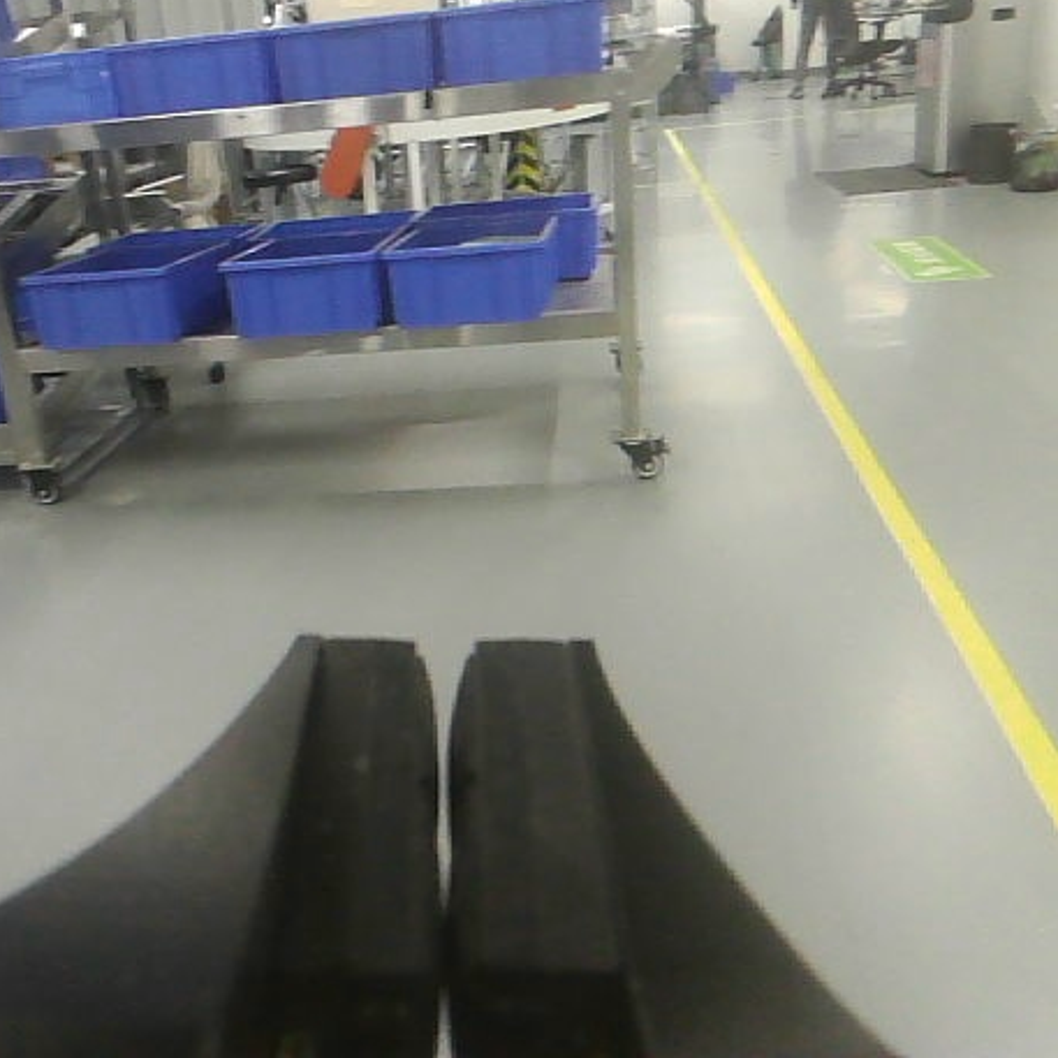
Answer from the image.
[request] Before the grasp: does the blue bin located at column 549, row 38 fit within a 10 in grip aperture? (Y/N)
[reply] Y
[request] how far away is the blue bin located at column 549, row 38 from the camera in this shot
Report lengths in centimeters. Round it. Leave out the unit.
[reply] 219
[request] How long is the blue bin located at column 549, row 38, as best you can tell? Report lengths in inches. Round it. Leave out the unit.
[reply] 12
